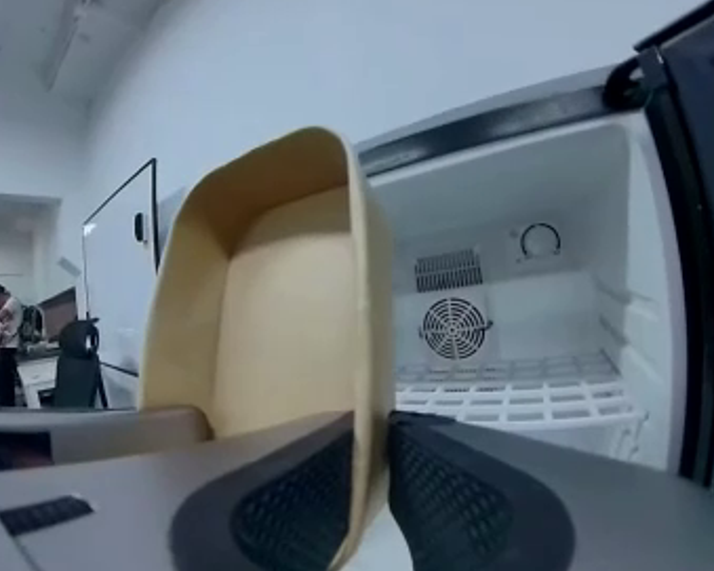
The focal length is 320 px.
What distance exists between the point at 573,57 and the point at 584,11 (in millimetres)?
127

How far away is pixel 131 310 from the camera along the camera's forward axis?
1.280m

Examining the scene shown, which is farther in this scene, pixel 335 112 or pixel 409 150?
pixel 335 112

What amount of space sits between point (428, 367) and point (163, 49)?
208.9 cm

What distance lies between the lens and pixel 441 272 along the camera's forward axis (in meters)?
0.407

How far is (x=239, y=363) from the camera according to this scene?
0.155 m

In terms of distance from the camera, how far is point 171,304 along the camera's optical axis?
15.1 cm

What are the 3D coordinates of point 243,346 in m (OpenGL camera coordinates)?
(-0.057, -0.031, -0.156)

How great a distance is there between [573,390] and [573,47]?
0.680 metres

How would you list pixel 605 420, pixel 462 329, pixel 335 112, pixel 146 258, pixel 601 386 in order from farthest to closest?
1. pixel 146 258
2. pixel 335 112
3. pixel 462 329
4. pixel 601 386
5. pixel 605 420

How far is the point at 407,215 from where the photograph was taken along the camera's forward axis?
313 millimetres

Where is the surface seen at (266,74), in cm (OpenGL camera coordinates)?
(-31.7, 70.5, -92.5)

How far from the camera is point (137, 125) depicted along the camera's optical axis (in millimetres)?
1501

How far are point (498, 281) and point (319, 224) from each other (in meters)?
0.293

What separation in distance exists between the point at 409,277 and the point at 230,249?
0.298 metres

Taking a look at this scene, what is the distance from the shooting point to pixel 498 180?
210mm

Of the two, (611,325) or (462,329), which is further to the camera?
(462,329)

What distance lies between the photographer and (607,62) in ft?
1.436

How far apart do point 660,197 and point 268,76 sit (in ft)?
3.700

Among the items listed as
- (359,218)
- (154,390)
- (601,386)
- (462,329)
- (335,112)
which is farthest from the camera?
(335,112)

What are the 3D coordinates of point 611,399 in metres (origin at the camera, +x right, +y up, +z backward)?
(0.202, -0.096, -0.207)

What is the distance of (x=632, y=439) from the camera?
192mm

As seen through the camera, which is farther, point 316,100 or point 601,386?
point 316,100
